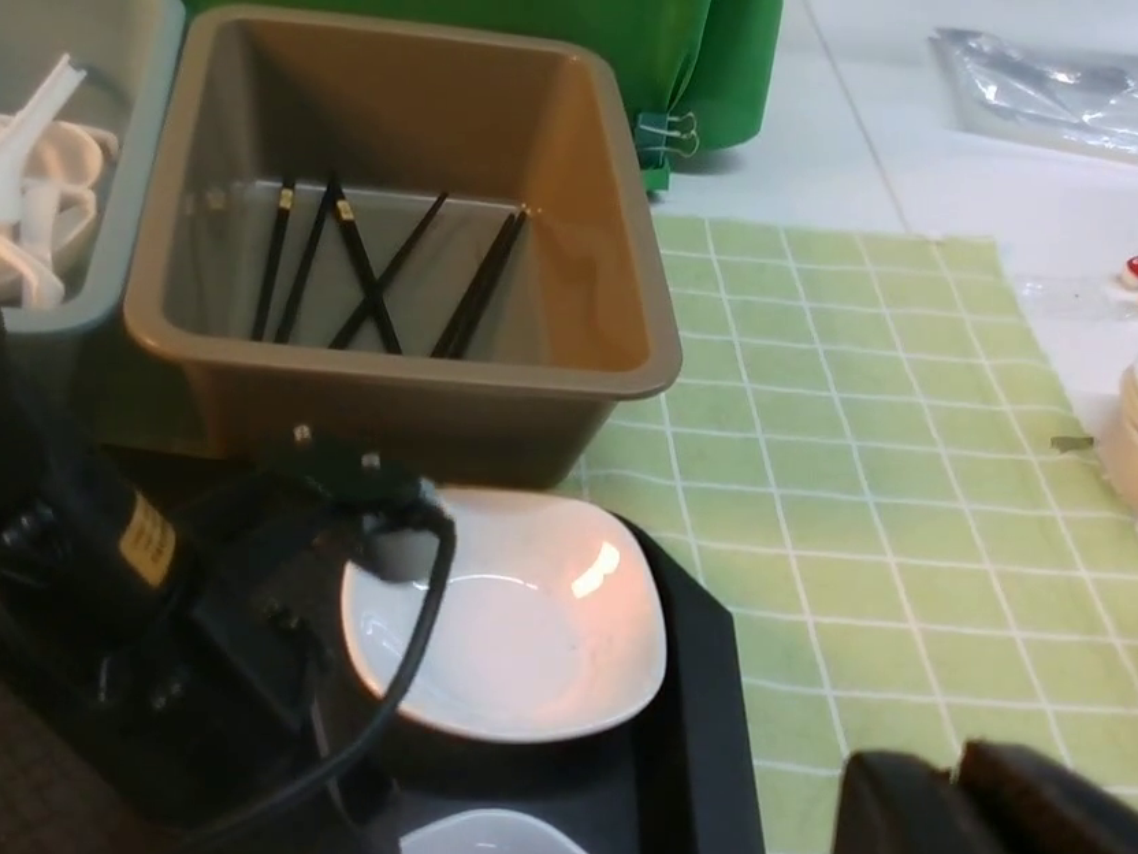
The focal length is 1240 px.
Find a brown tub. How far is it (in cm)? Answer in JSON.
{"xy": [413, 398], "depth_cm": 49.4}
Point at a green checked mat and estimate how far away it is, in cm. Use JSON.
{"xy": [865, 453], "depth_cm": 63.9}
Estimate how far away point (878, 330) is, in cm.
72.2
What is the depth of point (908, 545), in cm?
59.2
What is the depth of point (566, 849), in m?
0.42
